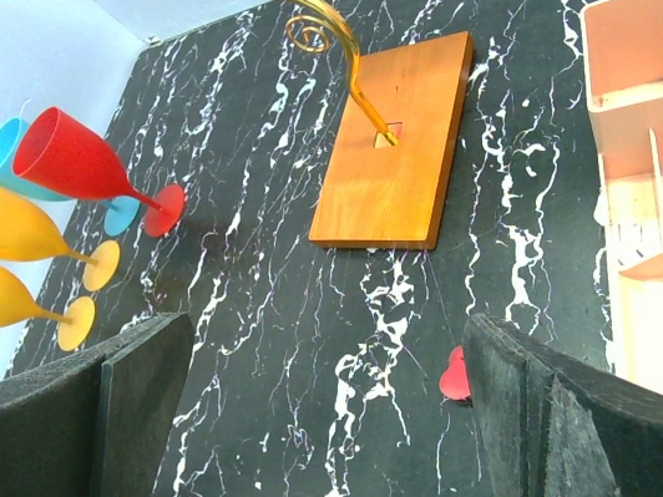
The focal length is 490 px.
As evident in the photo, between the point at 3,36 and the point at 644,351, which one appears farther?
the point at 3,36

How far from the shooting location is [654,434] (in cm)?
5.9

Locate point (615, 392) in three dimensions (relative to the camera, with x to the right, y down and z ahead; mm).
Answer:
(49, 25, 81)

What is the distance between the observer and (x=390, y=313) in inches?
15.65

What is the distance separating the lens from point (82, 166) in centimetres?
52.5

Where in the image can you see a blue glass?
(0, 151)

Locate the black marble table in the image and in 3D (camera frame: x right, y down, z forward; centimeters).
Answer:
[251, 277], at (-8.2, 3.0, 50.5)

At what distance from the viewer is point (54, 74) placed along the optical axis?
80.6 cm

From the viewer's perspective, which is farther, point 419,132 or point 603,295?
point 419,132

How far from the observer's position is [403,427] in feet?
1.16

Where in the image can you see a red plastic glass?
[69,156]

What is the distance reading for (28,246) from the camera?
0.57m

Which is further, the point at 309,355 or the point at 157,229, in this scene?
the point at 157,229

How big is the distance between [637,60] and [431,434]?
299 mm

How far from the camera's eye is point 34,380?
89 millimetres

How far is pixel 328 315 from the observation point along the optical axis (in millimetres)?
431

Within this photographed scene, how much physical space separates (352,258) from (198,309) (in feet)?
0.63

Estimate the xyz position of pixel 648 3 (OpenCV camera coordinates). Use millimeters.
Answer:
(195, -151, 297)

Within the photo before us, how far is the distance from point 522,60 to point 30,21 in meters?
0.74

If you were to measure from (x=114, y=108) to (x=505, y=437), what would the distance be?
90.1cm
